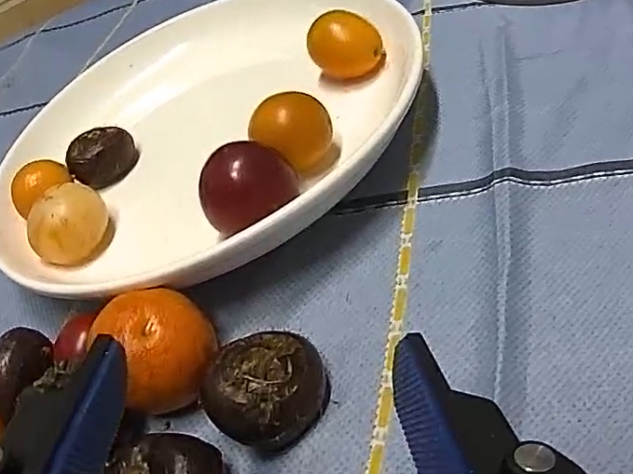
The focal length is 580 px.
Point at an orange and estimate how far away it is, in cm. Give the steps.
Pixel: (167, 337)
Endpoints: (127, 293), (190, 402)
Apparent span = √((190 - 127)² + (402 - 293)²) = 126 px
Physical span ≈ 4.5 cm
Distance from the camera = focal length · physical span / apparent span = 580 · 4.5 / 126 = 20.7 cm
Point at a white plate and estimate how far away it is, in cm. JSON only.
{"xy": [188, 85], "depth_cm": 38.1}
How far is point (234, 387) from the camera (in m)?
0.178
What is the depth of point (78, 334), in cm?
21.7
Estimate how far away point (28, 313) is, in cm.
28.1
